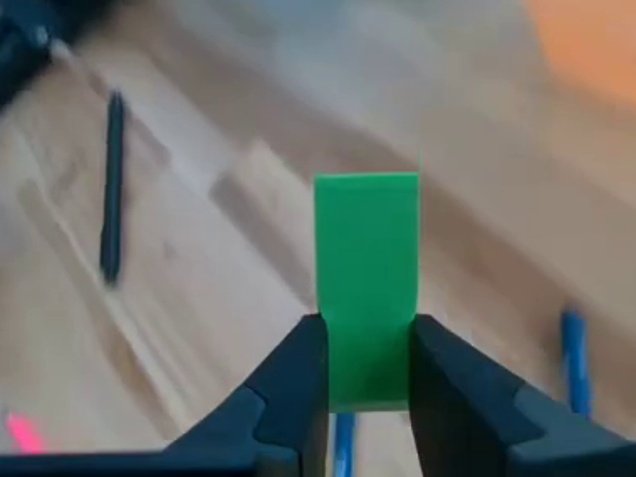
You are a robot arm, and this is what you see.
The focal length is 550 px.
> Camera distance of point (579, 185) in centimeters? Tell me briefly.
Around 23.6 centimetres.
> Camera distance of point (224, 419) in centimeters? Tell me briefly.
Around 6.5 centimetres.
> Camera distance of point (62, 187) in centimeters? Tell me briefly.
Around 37.8 centimetres.
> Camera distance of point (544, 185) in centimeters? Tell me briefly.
Around 24.2 centimetres.
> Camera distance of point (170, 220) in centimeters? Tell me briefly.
Around 32.6 centimetres.
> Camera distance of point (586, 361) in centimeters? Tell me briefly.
Around 21.0 centimetres.
